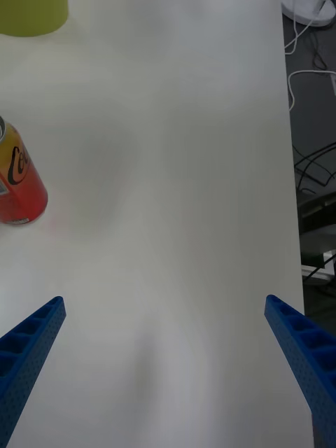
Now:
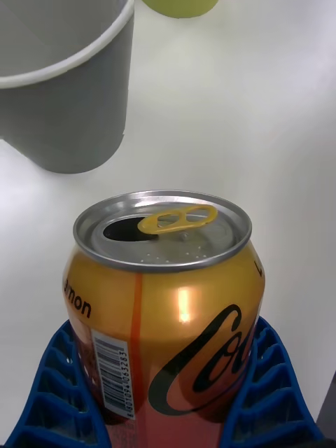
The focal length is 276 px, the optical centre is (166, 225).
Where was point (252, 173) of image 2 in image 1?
[138, 135]
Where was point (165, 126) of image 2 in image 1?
[36, 118]
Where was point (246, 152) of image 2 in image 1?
[126, 119]
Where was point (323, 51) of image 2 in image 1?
[171, 34]
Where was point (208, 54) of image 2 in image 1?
[66, 55]
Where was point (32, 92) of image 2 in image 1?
out of view
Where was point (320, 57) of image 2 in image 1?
[170, 39]
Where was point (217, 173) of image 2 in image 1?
[101, 143]
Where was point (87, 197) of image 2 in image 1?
out of view
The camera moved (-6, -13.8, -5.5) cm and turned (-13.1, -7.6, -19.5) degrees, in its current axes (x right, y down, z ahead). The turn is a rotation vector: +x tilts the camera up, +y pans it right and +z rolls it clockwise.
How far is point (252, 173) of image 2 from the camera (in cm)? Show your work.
Match in image 1: (138, 135)
Lens distortion: small
Without the rotation = (138, 135) rotated by (13.1, 7.6, 19.5) degrees = (220, 61)
Disparity in y = 61 - 173 = -112 px
Pixels from centre = 61 - 225 = -164 px
Depth = (focal length * move down - pixels from centre * move ahead) / disparity = (276 * (-13.8) - (-164) * (-5.5)) / (-112) = (-3808.8 - 902) / (-112) = -4710.8 / (-112) = 42.1 cm
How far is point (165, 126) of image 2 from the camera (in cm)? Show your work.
Match in image 1: (36, 118)
Lens distortion: small
Without the rotation = (36, 118) rotated by (13.1, 7.6, 19.5) degrees = (120, 8)
Disparity in y = 8 - 126 = -118 px
Pixels from centre = 8 - 225 = -217 px
Depth = (focal length * move down - pixels from centre * move ahead) / disparity = (276 * (-13.8) - (-217) * (-5.5)) / (-118) = (-3808.8 - 1193.5) / (-118) = -5002.3 / (-118) = 42.4 cm
